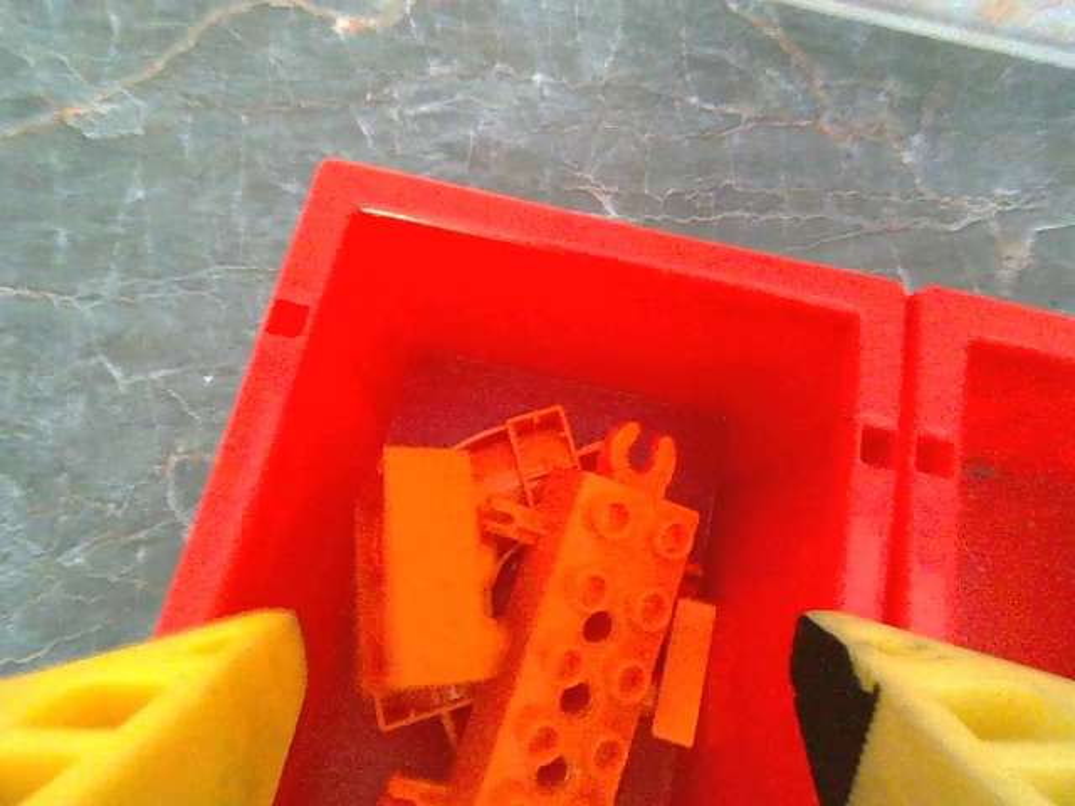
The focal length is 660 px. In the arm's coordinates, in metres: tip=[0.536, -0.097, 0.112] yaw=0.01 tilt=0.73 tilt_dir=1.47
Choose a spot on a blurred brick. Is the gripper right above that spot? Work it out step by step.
Blurred brick: pixel (439, 580)
Spot straight below the gripper: (520, 631)
Offset right in the picture: about -0.018 m
Offset up in the picture: about 0.011 m
Picture right, in the arm's axes = (cos(yaw), sin(yaw)) = (cos(0.01), sin(0.01)) = (1.000, 0.010)
Picture up, in the arm's axes = (-sin(yaw), cos(yaw)) = (-0.010, 1.000)
Move = offset right * picture right + offset up * picture up = -0.018 * (1.000, 0.010) + 0.011 * (-0.010, 1.000) = (-0.018, 0.011) m
New position = tip + move = (0.536, -0.097) + (-0.018, 0.011) = (0.518, -0.086) m
Length of the move = sqrt((-0.018)^2 + 0.011^2) = 0.021 m
Lined up (within 0.02 m)? 0.021 >= 0.02, so no
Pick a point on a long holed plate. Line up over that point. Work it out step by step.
Long holed plate: pixel (597, 657)
Spot straight below the gripper: (520, 631)
Offset right in the picture: about 0.015 m
Offset up in the picture: about -0.005 m
Picture right, in the arm's axes = (cos(yaw), sin(yaw)) = (cos(0.01), sin(0.01)) = (1.000, 0.010)
Picture up, in the arm's axes = (-sin(yaw), cos(yaw)) = (-0.010, 1.000)
Move = offset right * picture right + offset up * picture up = 0.015 * (1.000, 0.010) + (-0.005) * (-0.010, 1.000) = (0.015, -0.005) m
New position = tip + move = (0.536, -0.097) + (0.015, -0.005) = (0.551, -0.102) m
Length of the move = sqrt(0.015^2 + (-0.005)^2) = 0.016 m
Lined up before moving (within 0.02 m)? 0.016 < 0.02, so yes
